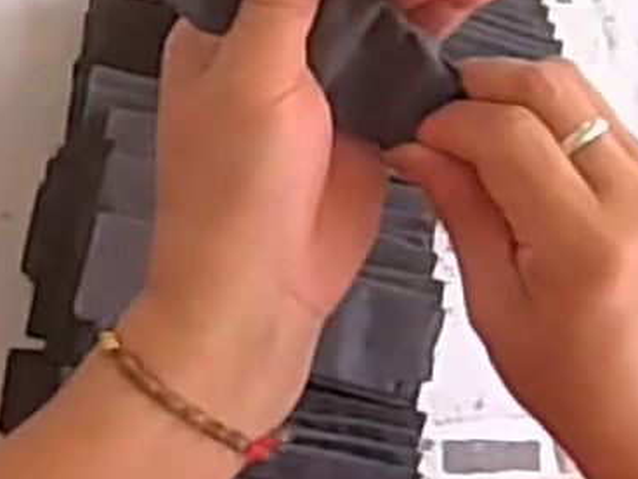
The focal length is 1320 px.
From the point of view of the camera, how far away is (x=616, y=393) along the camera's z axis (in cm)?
37.5

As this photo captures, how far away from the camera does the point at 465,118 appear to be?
0.38 metres

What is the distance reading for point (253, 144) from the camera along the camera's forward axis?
37.2 cm

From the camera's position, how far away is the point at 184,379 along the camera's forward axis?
1.244 ft

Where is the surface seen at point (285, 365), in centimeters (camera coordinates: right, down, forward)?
(-1.0, 3.7, 39.7)

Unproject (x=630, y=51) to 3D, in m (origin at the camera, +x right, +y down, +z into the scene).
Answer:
(0.162, -0.099, 0.696)

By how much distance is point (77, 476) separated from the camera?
37.5 cm

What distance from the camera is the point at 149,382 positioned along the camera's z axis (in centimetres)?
37.7

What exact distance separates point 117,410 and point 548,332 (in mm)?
123

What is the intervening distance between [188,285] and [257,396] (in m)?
0.04

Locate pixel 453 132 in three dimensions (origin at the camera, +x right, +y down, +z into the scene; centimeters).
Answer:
(3.8, -3.1, 38.1)

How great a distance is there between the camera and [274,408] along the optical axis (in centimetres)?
40.0

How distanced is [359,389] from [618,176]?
232 millimetres

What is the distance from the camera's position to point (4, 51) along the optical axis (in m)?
0.64

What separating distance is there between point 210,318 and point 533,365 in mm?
93

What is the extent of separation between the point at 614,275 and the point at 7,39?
38.1cm

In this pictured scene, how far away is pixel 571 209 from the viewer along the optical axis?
1.187 feet

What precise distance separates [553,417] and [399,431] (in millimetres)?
192
